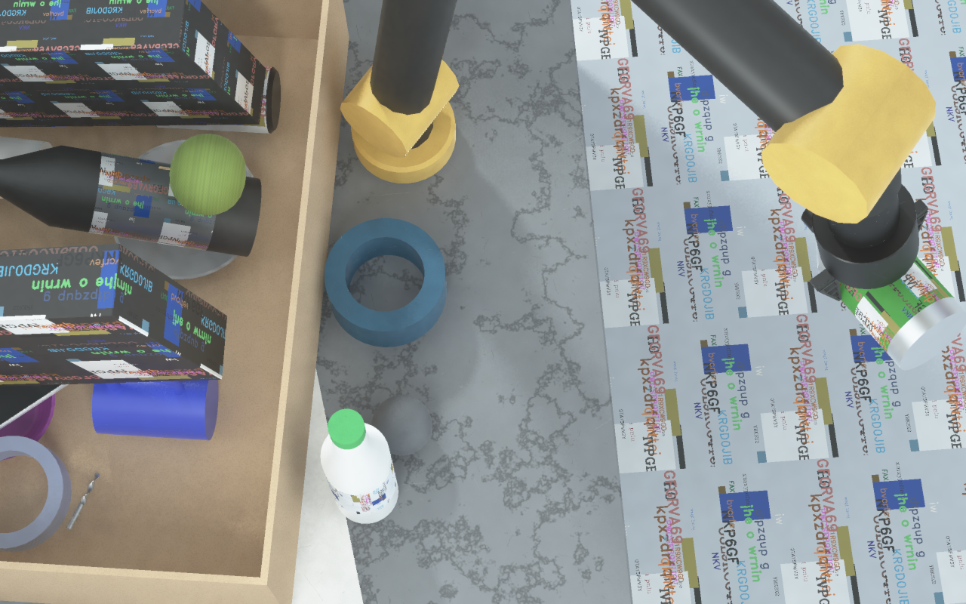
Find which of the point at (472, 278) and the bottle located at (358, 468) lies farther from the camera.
Of the point at (472, 278) and the bottle located at (358, 468), the more distant from the viewpoint is the point at (472, 278).

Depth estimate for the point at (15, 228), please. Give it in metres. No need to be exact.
The point at (15, 228) sits 1.7 metres from the camera.

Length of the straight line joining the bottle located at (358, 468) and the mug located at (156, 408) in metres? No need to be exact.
The bottle located at (358, 468) and the mug located at (156, 408) sit about 0.2 metres from each other.

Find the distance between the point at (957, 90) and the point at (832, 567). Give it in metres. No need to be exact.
As the crow flies, the point at (957, 90) to the point at (832, 567) is 0.8 metres.

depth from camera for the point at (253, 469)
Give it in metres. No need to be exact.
The point at (253, 469) sits 1.6 metres from the camera.

